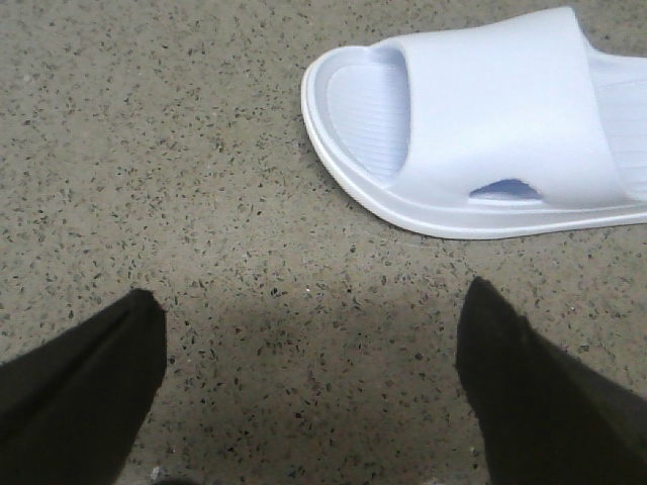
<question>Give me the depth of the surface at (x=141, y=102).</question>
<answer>about 25.8 cm</answer>
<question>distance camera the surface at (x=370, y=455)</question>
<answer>about 19.6 cm</answer>
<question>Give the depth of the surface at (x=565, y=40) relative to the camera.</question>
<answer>about 20.9 cm</answer>
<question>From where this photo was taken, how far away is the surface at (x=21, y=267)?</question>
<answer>about 21.9 cm</answer>
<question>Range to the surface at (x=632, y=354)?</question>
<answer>about 21.7 cm</answer>
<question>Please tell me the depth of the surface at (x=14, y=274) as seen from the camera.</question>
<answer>about 21.8 cm</answer>
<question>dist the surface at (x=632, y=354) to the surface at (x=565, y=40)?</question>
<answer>about 13.8 cm</answer>
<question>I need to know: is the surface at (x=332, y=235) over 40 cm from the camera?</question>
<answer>no</answer>
